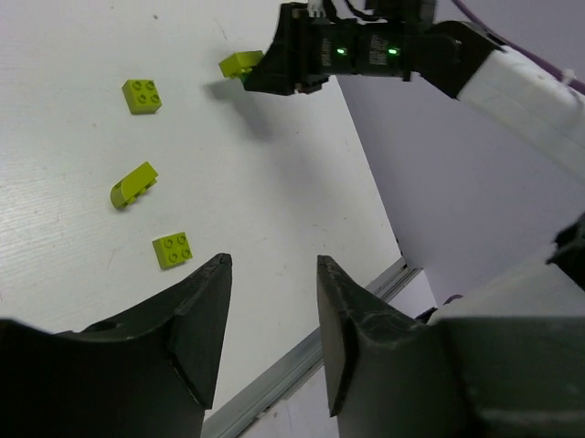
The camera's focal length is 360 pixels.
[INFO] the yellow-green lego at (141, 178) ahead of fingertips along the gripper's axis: 186 millimetres
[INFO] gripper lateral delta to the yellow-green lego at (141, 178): left by 145 millimetres
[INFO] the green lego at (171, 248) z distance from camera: 389 millimetres
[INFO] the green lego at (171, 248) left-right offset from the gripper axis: left by 120 millimetres
